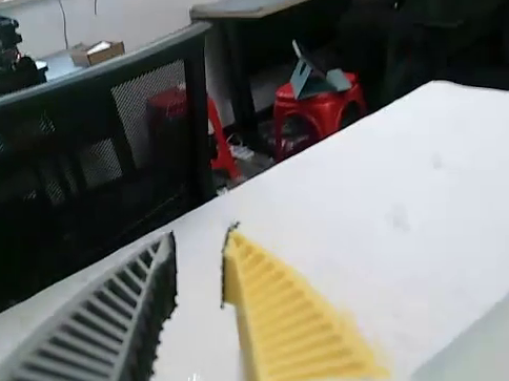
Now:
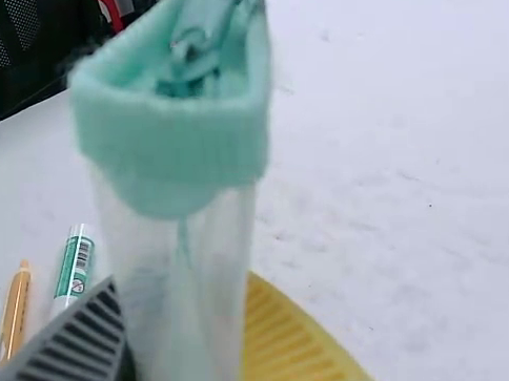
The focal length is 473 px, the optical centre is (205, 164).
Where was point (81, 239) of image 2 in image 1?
out of view
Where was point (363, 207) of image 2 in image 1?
out of view
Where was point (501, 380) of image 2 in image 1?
out of view
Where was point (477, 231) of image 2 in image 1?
out of view
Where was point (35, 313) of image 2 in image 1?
out of view
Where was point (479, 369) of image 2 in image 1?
out of view
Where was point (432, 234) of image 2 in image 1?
out of view
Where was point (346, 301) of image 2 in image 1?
out of view
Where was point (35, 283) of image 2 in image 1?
out of view
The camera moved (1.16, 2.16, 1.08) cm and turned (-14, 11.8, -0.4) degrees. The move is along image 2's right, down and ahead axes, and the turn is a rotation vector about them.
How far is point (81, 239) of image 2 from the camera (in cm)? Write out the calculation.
In image 1: out of view, so can't triangulate
Depth: about 32.1 cm
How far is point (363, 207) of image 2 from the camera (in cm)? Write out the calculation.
In image 1: out of view, so can't triangulate
Depth: about 32.4 cm
